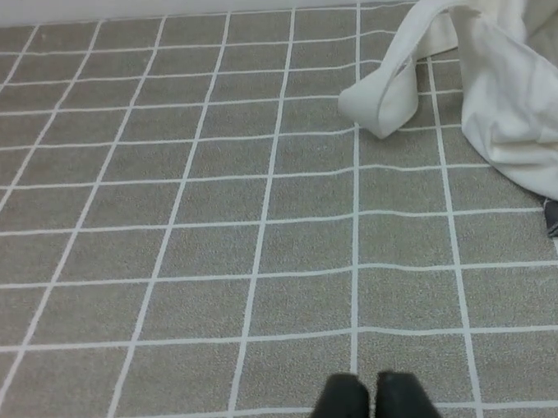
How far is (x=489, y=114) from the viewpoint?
0.367 m

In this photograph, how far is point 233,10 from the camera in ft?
1.889

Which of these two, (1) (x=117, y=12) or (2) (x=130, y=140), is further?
(1) (x=117, y=12)

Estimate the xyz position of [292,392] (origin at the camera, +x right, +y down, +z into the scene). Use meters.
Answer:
(0.005, 0.072, 0.290)

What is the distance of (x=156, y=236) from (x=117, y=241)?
0.062ft

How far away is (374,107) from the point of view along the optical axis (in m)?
0.393

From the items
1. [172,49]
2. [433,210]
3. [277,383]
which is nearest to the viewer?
[277,383]

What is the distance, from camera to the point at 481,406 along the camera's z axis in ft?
0.893

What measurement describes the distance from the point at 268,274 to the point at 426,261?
7.4cm

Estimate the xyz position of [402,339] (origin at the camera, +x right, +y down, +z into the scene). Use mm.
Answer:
(51, 54, 303)

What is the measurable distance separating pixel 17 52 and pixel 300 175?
0.267 meters

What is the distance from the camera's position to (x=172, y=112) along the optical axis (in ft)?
1.538

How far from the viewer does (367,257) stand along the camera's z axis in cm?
34.4

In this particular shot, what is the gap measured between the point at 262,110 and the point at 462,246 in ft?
0.557

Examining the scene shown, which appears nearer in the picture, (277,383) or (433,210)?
(277,383)

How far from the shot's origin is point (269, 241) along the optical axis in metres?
0.362

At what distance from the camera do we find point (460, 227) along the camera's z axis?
0.352m
